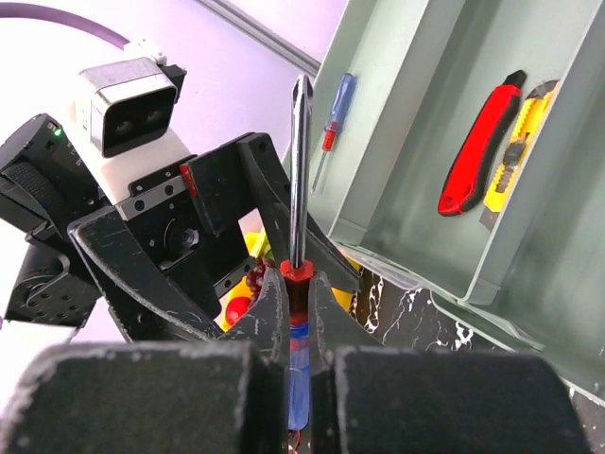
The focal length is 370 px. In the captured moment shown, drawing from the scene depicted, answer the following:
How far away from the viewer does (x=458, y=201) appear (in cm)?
36.4

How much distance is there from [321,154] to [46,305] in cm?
34.6

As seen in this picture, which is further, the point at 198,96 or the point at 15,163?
the point at 198,96

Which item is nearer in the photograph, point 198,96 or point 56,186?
point 56,186

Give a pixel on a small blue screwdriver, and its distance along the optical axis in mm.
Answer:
(333,123), 475 mm

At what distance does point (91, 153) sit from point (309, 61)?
859 mm

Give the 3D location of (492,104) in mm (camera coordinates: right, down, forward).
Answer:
(186, -126, 366)

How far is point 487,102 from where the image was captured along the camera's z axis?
37.2 centimetres

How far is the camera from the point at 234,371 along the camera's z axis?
4.2cm

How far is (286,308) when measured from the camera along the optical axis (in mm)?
113

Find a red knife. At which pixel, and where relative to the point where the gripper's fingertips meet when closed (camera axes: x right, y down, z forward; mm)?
(482, 142), offset (175, -107, 213)

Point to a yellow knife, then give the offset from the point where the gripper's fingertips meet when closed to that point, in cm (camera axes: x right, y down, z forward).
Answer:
[518,132], offset (20.1, -11.1, 19.5)

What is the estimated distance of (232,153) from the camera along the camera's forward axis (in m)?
0.24

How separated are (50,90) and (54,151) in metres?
0.61

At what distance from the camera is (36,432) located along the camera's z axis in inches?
1.17

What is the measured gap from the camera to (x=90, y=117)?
7.01 inches

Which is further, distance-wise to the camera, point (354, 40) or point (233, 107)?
point (233, 107)

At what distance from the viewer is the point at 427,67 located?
0.37m

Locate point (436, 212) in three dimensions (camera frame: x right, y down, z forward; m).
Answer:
(0.141, -0.020, 0.402)

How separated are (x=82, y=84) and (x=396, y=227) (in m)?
0.35
